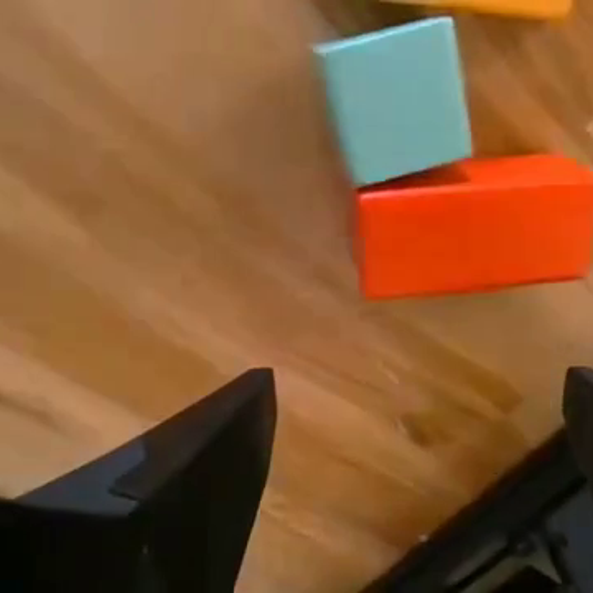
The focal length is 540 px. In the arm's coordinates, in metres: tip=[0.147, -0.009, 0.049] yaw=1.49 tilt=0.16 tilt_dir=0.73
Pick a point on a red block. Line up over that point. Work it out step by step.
Red block: pixel (476, 224)
Going straight down, the gripper lands at: (400, 302)
Offset right in the picture ~ 0.019 m
Offset up in the picture ~ 0.021 m
Picture right, in the arm's axes = (cos(yaw), sin(yaw)) = (cos(1.49), sin(1.49)) = (0.081, 0.997)
Picture up, in the arm's axes = (-sin(yaw), cos(yaw)) = (-0.997, 0.081)
Move = offset right * picture right + offset up * picture up = 0.019 * (0.081, 0.997) + 0.021 * (-0.997, 0.081) = (-0.019, 0.021) m
Target = tip + move = (0.147, -0.009) + (-0.019, 0.021) = (0.128, 0.012) m
Distance to move = sqrt((-0.019)**2 + 0.021**2) = 0.028 m
Already lined up (within 0.02 m)? 0.028 >= 0.02, so no
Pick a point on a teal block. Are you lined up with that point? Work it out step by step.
Teal block: pixel (392, 66)
Going straight down, the gripper lands at: (400, 302)
Offset right in the picture ~ -0.003 m
Offset up in the picture ~ 0.058 m
Picture right, in the arm's axes = (cos(yaw), sin(yaw)) = (cos(1.49), sin(1.49)) = (0.081, 0.997)
Picture up, in the arm's axes = (-sin(yaw), cos(yaw)) = (-0.997, 0.081)
Move = offset right * picture right + offset up * picture up = -0.003 * (0.081, 0.997) + 0.058 * (-0.997, 0.081) = (-0.058, 0.002) m
Target = tip + move = (0.147, -0.009) + (-0.058, 0.002) = (0.089, -0.007) m
Distance to move = sqrt((-0.058)**2 + 0.002**2) = 0.058 m
Lined up (within 0.02 m)? 0.058 >= 0.02, so no
